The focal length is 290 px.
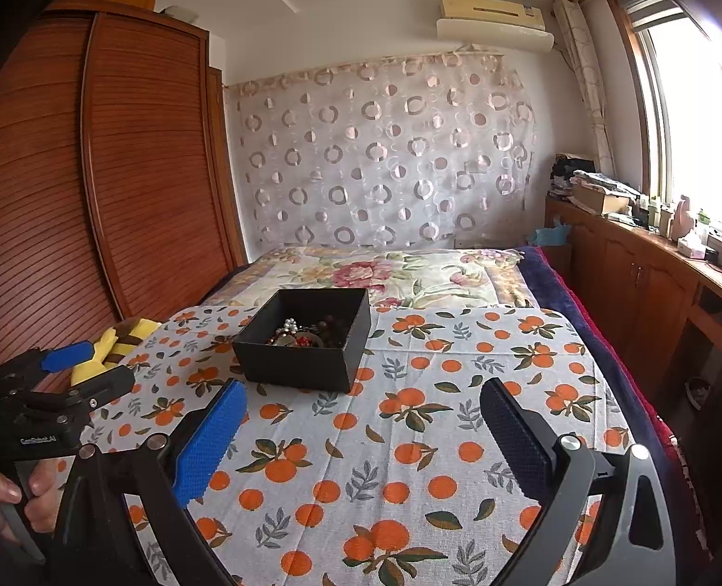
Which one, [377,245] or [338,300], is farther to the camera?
[377,245]

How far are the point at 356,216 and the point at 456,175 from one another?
0.823 metres

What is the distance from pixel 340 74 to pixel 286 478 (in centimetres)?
232.7

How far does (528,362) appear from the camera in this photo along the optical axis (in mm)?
279

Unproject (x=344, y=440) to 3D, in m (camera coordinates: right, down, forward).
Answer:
(-0.015, 0.128, 0.227)

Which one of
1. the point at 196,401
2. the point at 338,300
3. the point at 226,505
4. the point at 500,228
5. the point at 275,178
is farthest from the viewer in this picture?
the point at 275,178

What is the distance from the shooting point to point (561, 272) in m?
1.537

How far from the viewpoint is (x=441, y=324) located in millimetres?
371

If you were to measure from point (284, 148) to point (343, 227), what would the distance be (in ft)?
2.636

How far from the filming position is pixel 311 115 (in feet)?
6.106

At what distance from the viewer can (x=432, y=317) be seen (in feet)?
1.273

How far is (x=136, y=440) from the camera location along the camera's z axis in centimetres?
21.6

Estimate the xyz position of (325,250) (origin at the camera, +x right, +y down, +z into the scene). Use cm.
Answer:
(-19.8, -23.7, 157.1)

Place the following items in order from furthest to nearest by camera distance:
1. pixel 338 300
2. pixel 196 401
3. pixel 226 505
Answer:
1. pixel 338 300
2. pixel 196 401
3. pixel 226 505

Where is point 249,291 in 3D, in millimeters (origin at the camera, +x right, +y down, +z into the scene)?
(-453, -10, 1116)

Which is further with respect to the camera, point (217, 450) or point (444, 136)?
point (444, 136)

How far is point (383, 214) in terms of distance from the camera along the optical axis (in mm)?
2126

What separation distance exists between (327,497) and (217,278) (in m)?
1.341

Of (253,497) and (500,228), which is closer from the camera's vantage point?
(253,497)

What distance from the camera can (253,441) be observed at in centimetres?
22.9

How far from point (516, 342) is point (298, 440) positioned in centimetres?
27.1

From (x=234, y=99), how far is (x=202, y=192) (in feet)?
4.512

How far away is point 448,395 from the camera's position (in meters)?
0.259
